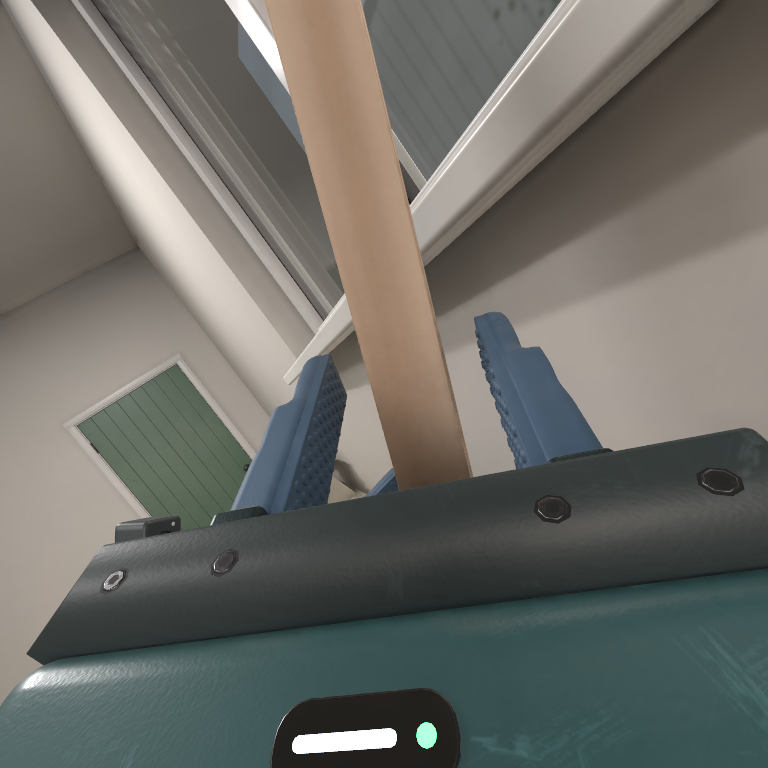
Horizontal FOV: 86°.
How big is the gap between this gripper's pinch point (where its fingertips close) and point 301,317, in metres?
1.08

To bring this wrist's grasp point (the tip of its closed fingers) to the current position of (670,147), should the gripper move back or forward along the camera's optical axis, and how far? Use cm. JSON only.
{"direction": "forward", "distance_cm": 4.7}

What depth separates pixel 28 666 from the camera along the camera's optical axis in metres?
2.70

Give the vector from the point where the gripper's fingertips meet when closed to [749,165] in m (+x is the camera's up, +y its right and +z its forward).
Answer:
(0.087, 0.153, 0.029)

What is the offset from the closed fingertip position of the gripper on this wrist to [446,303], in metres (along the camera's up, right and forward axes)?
(0.074, 0.056, 0.274)

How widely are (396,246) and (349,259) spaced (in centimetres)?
1.6

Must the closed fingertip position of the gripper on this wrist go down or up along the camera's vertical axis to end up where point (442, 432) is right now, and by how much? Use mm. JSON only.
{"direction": "down", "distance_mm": 26}

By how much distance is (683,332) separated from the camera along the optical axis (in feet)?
0.82

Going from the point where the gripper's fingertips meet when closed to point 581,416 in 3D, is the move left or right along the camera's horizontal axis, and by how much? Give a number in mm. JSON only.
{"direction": "right", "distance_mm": 34}

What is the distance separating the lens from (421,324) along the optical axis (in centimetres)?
13.4

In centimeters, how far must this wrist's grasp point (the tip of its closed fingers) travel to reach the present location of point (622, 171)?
17.5

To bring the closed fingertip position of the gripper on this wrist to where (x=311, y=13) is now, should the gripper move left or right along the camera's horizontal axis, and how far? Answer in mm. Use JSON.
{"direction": "left", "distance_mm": 29}

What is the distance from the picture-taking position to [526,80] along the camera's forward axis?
0.568 feet

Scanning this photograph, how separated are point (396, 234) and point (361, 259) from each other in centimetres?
1.3

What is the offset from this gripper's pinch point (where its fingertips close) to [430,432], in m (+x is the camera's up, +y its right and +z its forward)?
(-0.026, 0.008, -0.010)

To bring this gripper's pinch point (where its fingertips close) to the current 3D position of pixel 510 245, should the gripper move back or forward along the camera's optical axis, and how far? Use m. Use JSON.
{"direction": "forward", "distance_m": 0.161}

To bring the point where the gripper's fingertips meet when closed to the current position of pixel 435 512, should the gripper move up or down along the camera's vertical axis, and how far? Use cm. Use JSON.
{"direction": "down", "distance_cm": 2.9}

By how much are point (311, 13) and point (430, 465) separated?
143 millimetres

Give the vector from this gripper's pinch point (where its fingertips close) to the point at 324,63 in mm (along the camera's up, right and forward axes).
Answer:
(84, -26, -32)

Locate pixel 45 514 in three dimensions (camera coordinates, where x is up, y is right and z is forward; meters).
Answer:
(-0.893, -2.317, 2.820)
